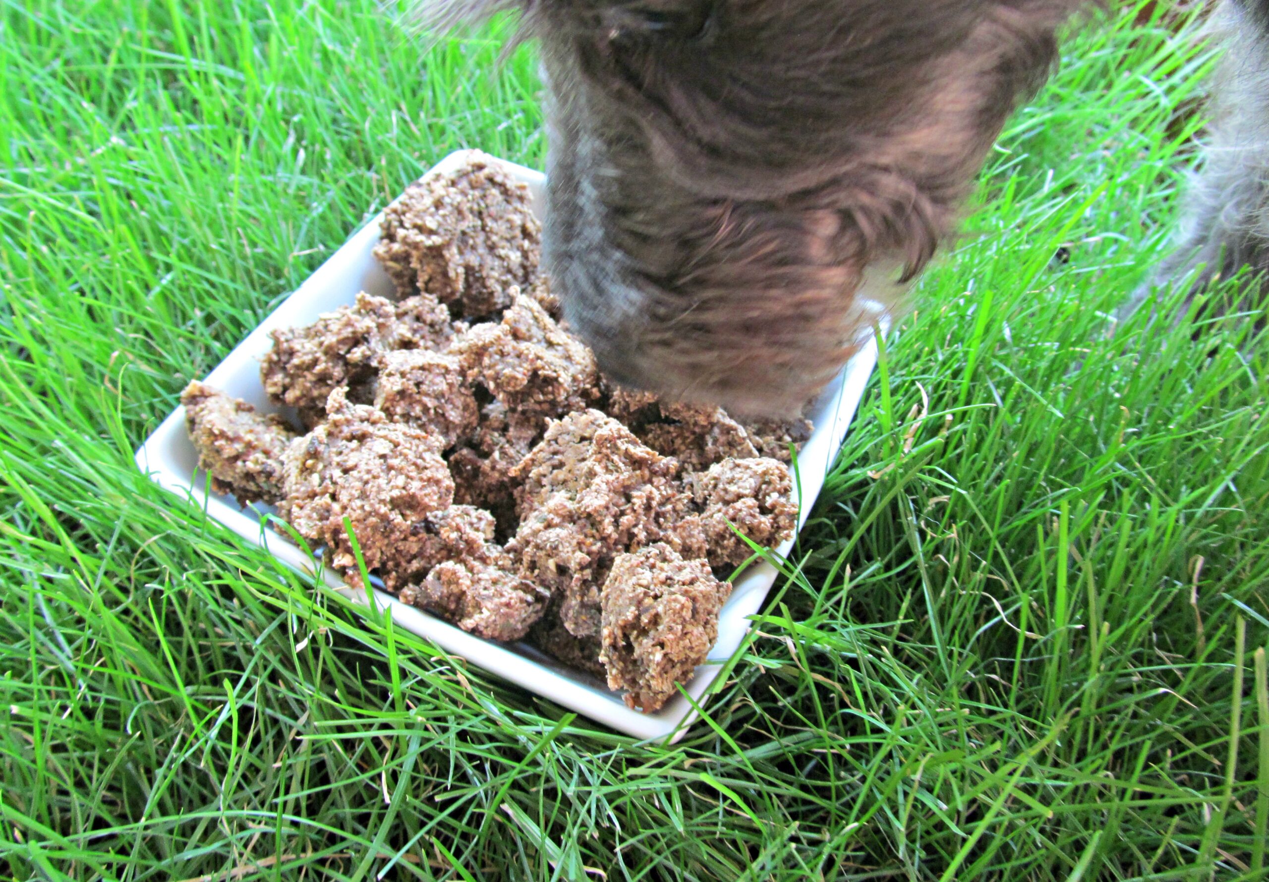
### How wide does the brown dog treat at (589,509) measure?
around 3.7 centimeters

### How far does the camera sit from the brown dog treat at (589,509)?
around 29.0 centimeters

